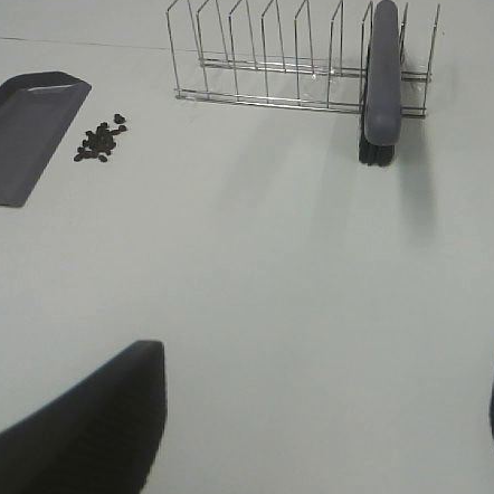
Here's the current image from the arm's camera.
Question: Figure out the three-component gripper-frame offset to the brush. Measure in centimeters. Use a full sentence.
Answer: The TCP reaches the brush after a tool-frame translation of 4.7 cm to the right, 2.1 cm up and 33.8 cm forward.

